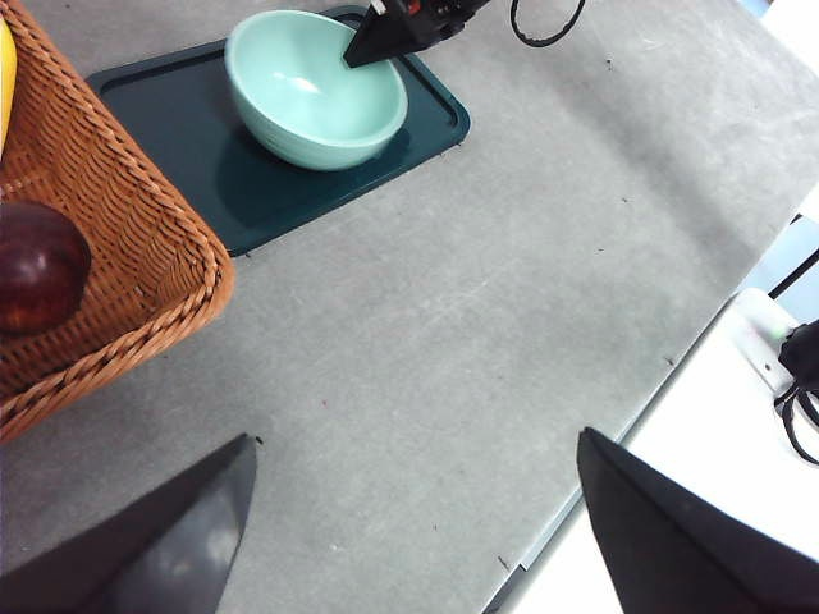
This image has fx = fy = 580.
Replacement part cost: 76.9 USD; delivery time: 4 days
<question>Tell me whether the jaws would still fall short of the plum at (40, 261) once pushed 3 inches along their axis. True or false?</question>
<answer>true</answer>
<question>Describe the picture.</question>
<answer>A wrist camera view shows open gripper jaws over a grey table with a wicker basket holding a dark red round fruit and something yellow, and a mint-green bowl on a dark tray with another black gripper at its rim.</answer>
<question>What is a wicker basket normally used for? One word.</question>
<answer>Storage</answer>
<question>How far to the left or right of where the gripper is pointing is the plum at (40, 261) (inches)?</question>
<answer>Close to 6.9 inches left.</answer>
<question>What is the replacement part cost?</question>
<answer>76.9 USD</answer>
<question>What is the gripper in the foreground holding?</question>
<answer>The foreground gripper's jaws are open and holding nothing.</answer>
